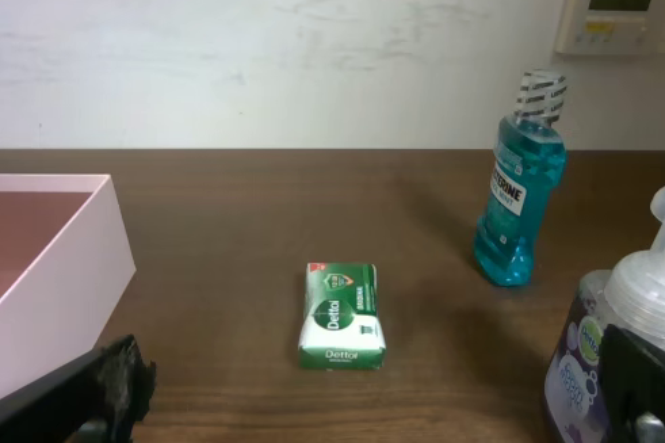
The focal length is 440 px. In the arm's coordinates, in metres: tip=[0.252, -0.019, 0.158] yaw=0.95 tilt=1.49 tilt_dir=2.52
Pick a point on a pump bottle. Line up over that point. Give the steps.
Pump bottle: pixel (653, 296)
Going straight down, the gripper lands: below the picture
Error right in the picture ~ 0.135 m
Error up in the picture ~ 0.083 m
Picture right, in the arm's axes = (cos(yaw), sin(yaw)) = (cos(0.95), sin(0.95)) = (0.582, 0.813)
Picture up, in the arm's axes = (-sin(yaw), cos(yaw)) = (-0.813, 0.582)
Move = error right * picture right + error up * picture up = 0.135 * (0.582, 0.813) + 0.083 * (-0.813, 0.582) = (0.011, 0.158) m
Goal = tip + move = (0.252, -0.019) + (0.011, 0.158) = (0.263, 0.139) m
Length of the move = sqrt(0.011**2 + 0.158**2) = 0.158 m
Lined up before the move (within 0.02 m)? 0.158 >= 0.02, so no
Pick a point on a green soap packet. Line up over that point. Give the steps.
Green soap packet: pixel (340, 343)
Going straight down, the gripper lands: below the picture
Error right in the picture ~ -0.004 m
Error up in the picture ~ 0.138 m
Picture right, in the arm's axes = (cos(yaw), sin(yaw)) = (cos(0.95), sin(0.95)) = (0.582, 0.813)
Picture up, in the arm's axes = (-sin(yaw), cos(yaw)) = (-0.813, 0.582)
Move = error right * picture right + error up * picture up = -0.004 * (0.582, 0.813) + 0.138 * (-0.813, 0.582) = (-0.115, 0.077) m
Goal = tip + move = (0.252, -0.019) + (-0.115, 0.077) = (0.137, 0.058) m
Length of the move = sqrt((-0.115)**2 + 0.077**2) = 0.138 m
Lined up before the move (within 0.02 m)? 0.138 >= 0.02, so no
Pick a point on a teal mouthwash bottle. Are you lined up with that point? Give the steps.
Teal mouthwash bottle: pixel (530, 149)
Going straight down, the gripper lands: below the picture
Error right in the picture ~ 0.133 m
Error up in the picture ~ 0.239 m
Picture right, in the arm's axes = (cos(yaw), sin(yaw)) = (cos(0.95), sin(0.95)) = (0.582, 0.813)
Picture up, in the arm's axes = (-sin(yaw), cos(yaw)) = (-0.813, 0.582)
Move = error right * picture right + error up * picture up = 0.133 * (0.582, 0.813) + 0.239 * (-0.813, 0.582) = (-0.117, 0.247) m
Goal = tip + move = (0.252, -0.019) + (-0.117, 0.247) = (0.135, 0.228) m
Length of the move = sqrt((-0.117)**2 + 0.247**2) = 0.273 m
Lined up (within 0.02 m)? 0.273 >= 0.02, so no
